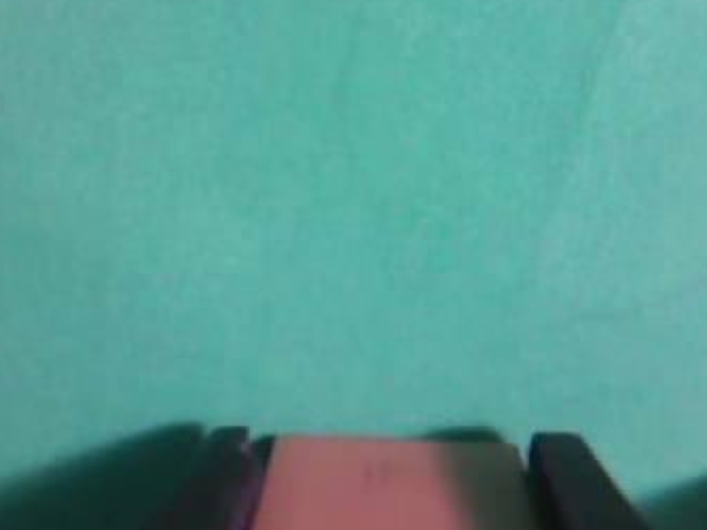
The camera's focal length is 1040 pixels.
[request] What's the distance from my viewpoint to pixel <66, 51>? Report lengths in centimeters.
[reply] 12.6 cm
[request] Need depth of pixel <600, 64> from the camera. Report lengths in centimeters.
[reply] 12.4 cm
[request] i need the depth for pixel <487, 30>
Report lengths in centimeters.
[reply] 12.3 cm
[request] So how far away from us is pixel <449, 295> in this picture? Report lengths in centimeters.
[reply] 12.8 cm
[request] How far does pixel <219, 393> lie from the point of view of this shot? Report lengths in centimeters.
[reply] 13.0 cm
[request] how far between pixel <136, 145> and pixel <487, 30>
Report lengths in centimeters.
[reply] 4.5 cm
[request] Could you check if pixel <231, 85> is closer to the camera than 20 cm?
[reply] Yes
